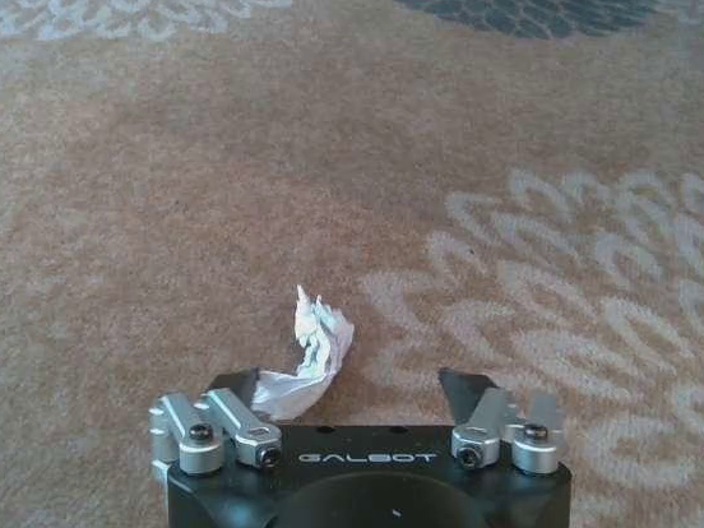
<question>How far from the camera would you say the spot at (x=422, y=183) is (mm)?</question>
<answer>362</answer>
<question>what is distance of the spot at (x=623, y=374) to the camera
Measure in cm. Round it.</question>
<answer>27</answer>
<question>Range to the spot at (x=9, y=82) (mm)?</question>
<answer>394</answer>
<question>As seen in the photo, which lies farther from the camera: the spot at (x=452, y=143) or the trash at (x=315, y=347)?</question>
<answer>spot at (x=452, y=143)</answer>
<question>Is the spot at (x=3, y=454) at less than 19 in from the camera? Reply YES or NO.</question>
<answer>YES</answer>
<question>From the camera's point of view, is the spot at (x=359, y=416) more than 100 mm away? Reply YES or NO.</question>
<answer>YES</answer>
